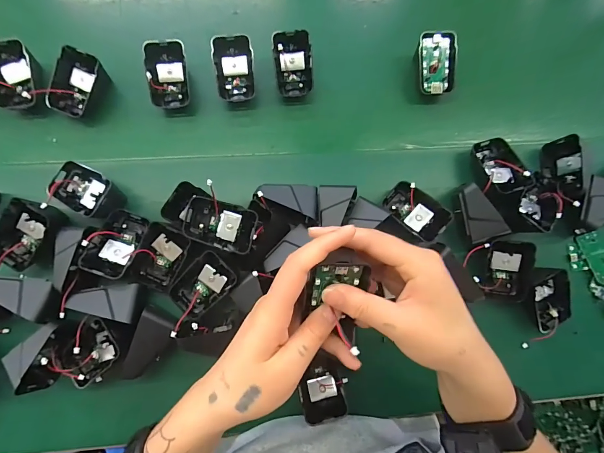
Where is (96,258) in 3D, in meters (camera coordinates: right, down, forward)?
(-0.205, 0.032, 0.333)

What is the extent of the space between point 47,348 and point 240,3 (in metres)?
0.450

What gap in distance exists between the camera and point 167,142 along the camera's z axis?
15.98 inches

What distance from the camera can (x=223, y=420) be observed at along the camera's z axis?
0.718 ft

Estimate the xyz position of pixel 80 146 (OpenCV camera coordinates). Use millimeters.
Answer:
(-261, -94, 395)

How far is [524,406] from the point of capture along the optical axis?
0.837 feet

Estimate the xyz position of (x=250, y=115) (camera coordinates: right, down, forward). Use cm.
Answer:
(-6.3, -13.5, 40.7)

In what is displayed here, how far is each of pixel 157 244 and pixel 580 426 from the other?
0.816m

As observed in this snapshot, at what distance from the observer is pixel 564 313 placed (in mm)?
373

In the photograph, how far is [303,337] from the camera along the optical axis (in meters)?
0.229

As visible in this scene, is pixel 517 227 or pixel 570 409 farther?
pixel 570 409

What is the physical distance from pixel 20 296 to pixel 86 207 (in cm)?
10.0

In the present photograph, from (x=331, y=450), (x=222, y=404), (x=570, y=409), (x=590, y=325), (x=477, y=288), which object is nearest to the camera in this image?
(x=222, y=404)

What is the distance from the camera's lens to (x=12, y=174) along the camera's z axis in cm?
38.4

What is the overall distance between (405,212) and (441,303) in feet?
0.549

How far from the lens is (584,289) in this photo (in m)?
0.395

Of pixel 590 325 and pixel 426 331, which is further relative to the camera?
pixel 590 325

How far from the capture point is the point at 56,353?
13.17 inches

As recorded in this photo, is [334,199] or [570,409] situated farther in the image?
[570,409]

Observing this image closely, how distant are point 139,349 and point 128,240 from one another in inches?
4.42

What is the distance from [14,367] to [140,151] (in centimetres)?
25.3

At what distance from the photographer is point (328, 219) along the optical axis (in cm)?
34.5

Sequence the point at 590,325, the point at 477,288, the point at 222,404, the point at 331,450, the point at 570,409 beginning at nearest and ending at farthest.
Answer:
the point at 222,404
the point at 331,450
the point at 477,288
the point at 590,325
the point at 570,409
